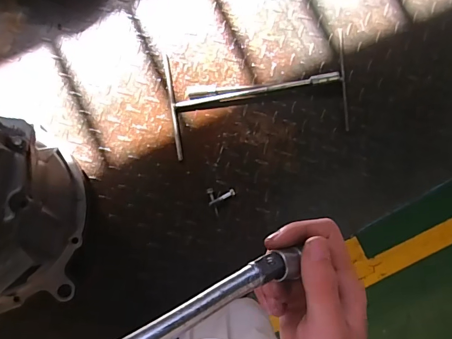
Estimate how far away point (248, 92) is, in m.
0.647
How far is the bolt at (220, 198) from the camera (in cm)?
66.2
